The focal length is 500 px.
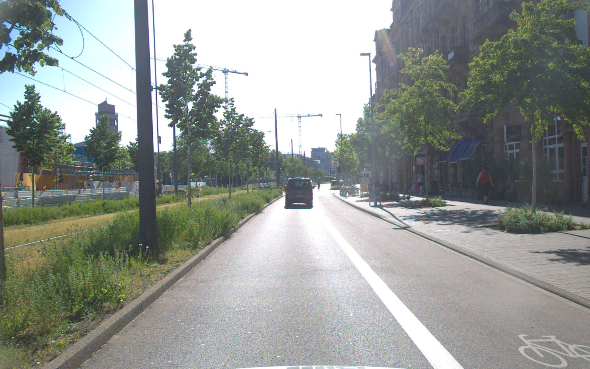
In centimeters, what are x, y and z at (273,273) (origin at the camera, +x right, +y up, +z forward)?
(-44, -149, 840)

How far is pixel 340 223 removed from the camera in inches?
736

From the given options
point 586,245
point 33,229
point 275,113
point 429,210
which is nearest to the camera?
point 586,245

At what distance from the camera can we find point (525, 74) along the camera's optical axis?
42.6 ft

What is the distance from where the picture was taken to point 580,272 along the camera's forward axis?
7768 mm

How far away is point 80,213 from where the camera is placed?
2672 cm

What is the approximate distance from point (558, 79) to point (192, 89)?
10245 mm

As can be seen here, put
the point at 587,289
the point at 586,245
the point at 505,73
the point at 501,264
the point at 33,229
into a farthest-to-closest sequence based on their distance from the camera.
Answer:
the point at 33,229
the point at 505,73
the point at 586,245
the point at 501,264
the point at 587,289

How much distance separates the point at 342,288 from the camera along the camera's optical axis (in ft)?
24.2

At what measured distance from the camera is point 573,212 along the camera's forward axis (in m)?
16.6

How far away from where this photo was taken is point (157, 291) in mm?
6509

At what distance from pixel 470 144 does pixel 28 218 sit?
79.3ft

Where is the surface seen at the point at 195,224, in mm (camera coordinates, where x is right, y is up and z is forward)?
(-2428, -951, 11505)

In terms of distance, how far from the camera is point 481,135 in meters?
30.1

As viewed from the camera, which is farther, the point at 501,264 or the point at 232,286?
the point at 501,264

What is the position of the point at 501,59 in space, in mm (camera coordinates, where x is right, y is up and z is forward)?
(5446, 3150, 13433)

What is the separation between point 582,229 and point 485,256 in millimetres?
4466

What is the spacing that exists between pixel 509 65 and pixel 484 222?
475 cm

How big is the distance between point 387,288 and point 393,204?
21207 millimetres

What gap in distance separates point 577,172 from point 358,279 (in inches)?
646

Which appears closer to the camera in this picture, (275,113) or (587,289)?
(587,289)

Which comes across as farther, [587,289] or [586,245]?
[586,245]

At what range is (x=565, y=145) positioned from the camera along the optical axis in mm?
20662
